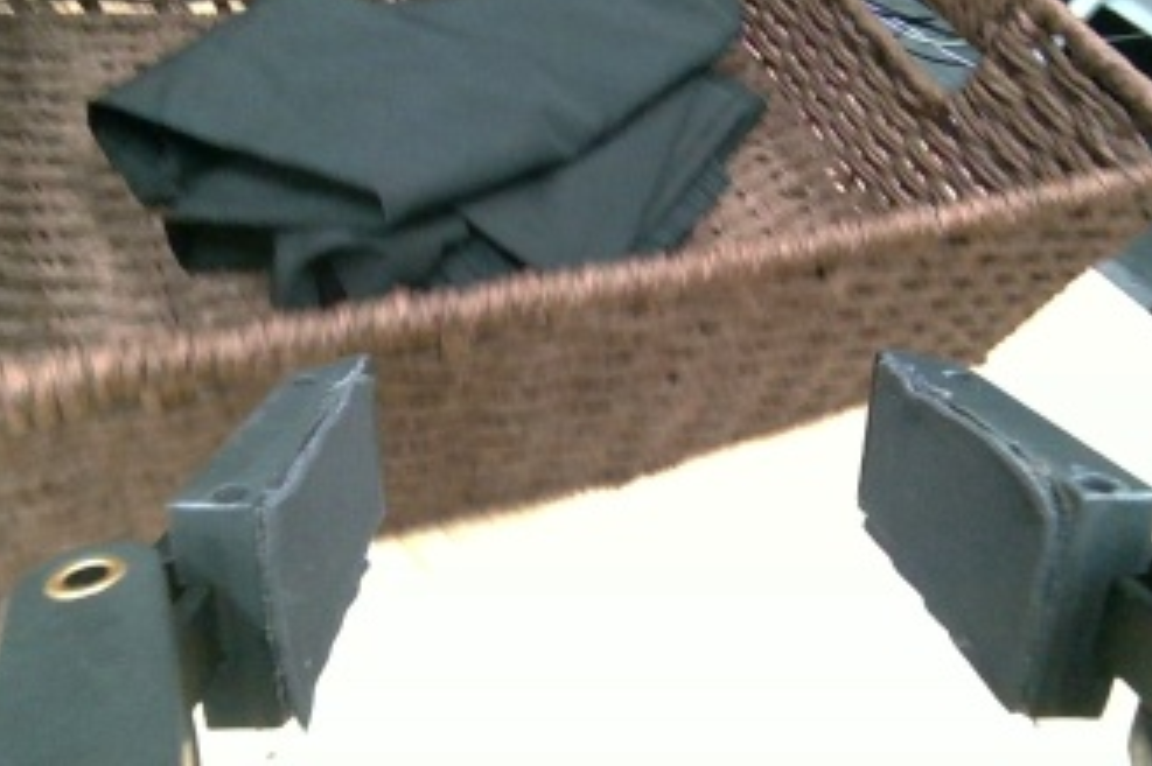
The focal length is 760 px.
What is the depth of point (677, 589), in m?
0.25
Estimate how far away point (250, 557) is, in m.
0.07
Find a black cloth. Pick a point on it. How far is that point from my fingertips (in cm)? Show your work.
Where the fingertips would meet: at (619, 390), depth ≈ 11.2 cm
Black cloth: at (463, 134), depth ≈ 26.7 cm
Ahead = object depth - fingertip depth = 26.7 - 11.2 = 15.5 cm
Right of the fingertips ≈ -4.2 cm
Down from the fingertips ≈ -8.1 cm
Distance = √(ahead² + right² + down²) = √(15.5² + (-4.2)² + (-8.1)²) = 18.0 cm
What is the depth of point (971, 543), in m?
0.08
